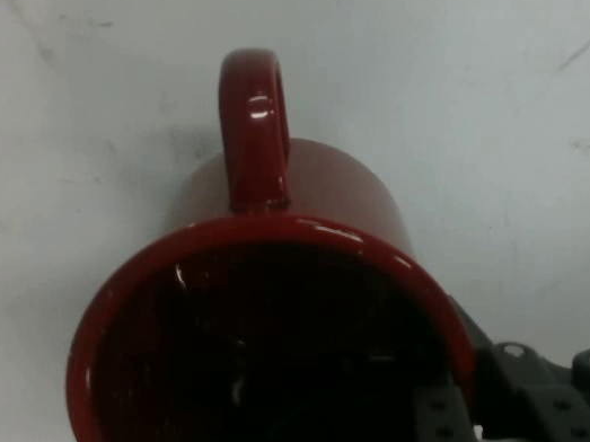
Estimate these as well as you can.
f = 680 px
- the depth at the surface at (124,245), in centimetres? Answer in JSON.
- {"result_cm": 29.2}
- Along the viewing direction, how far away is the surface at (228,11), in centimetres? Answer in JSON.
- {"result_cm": 26.0}
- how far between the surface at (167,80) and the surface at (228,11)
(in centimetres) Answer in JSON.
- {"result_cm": 3.6}
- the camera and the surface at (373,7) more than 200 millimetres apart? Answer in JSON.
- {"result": true}
